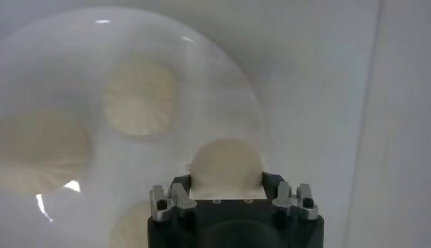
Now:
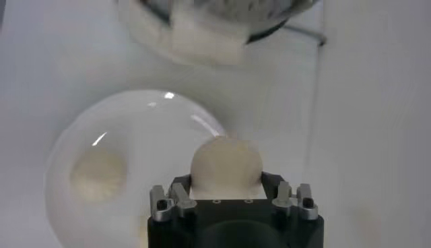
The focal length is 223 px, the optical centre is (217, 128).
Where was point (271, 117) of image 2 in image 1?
[314, 71]
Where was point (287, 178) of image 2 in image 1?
[333, 160]
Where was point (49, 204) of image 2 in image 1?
out of view
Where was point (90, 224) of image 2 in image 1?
[34, 229]
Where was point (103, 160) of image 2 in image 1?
[52, 127]
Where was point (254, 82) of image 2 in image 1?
[291, 16]
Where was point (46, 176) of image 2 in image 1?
out of view
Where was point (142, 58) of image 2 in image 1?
out of view
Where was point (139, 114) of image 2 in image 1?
[110, 51]
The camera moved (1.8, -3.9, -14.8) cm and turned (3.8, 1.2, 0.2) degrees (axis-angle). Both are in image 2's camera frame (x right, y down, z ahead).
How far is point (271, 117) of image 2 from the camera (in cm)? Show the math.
Same point in image 1: (314, 71)
Lens distortion: small
Corrected for the turn = (314, 71) rotated by (-3.8, -1.2, -0.2) degrees = (307, 87)
Disparity in x = 307 - 271 = 36 px
Pixels from centre = 307 - 217 = 90 px
Depth = (focal length * move right - pixels from centre * move ahead) / disparity = (223 * 1.8 - 90 * (-14.8)) / 36 = (401.4 - (-1332)) / 36 = 1733.4 / 36 = 48.2 cm
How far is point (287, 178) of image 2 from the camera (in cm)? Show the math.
Same point in image 1: (333, 160)
Lens distortion: small
Corrected for the turn = (333, 160) rotated by (-3.8, -1.2, -0.2) degrees = (329, 174)
Disparity in x = 329 - 287 = 42 px
Pixels from centre = 329 - 217 = 112 px
Depth = (focal length * move right - pixels from centre * move ahead) / disparity = (223 * 1.8 - 112 * (-14.8)) / 42 = (401.4 - (-1657.6)) / 42 = 2059 / 42 = 49.0 cm
